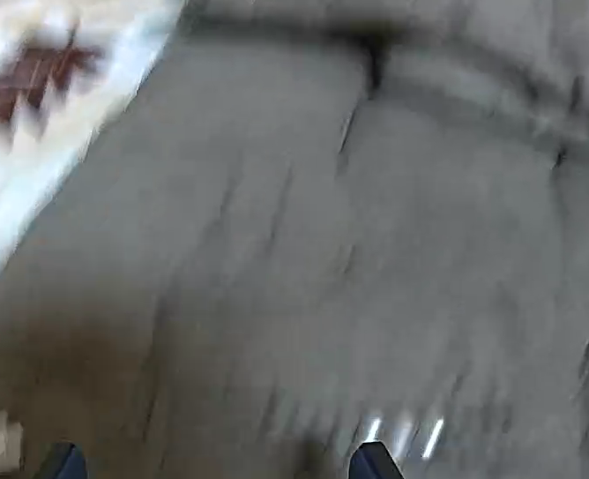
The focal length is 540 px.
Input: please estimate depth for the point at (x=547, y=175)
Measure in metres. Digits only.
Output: 0.226
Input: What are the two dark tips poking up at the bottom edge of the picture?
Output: They look like the fingertips of the gripper that the camera is mounted on.
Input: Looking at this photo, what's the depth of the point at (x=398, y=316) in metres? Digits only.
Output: 0.174
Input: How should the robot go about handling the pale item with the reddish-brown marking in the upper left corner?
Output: It should wait for a sharper view to see what the item is, then approach it slowly and grip it gently.
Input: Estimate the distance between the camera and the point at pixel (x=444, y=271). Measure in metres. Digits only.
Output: 0.185
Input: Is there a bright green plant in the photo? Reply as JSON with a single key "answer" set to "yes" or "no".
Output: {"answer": "no"}
